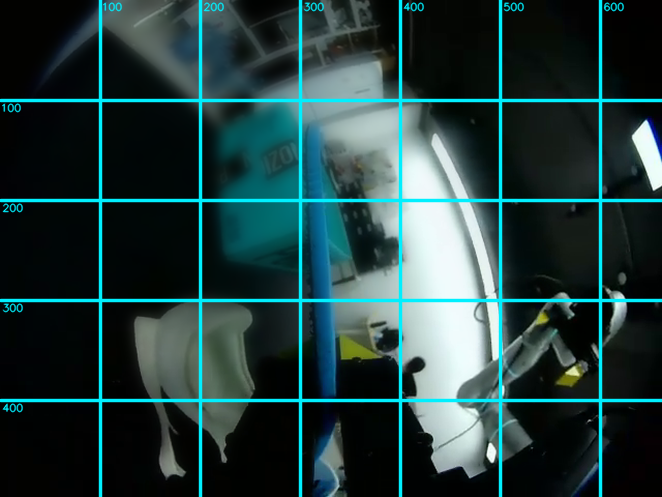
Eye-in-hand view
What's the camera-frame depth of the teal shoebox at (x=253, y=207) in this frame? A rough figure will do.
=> 1 ft.
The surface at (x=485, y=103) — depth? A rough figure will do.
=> Looks like 6 ft.
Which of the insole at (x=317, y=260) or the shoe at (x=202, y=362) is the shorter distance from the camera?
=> That's the insole.
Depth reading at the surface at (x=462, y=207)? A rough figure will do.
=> Roughly 9 ft from the viewpoint.
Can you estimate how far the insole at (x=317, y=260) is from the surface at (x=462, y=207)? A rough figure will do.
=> I'd say 11 ft.
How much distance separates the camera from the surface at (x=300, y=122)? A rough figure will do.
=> I'd estimate 10 ft.
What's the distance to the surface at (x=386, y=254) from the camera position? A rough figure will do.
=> Its depth is about 9 ft.
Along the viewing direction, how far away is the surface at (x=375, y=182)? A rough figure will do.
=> The depth is 11 ft.
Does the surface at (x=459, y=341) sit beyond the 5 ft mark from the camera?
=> yep
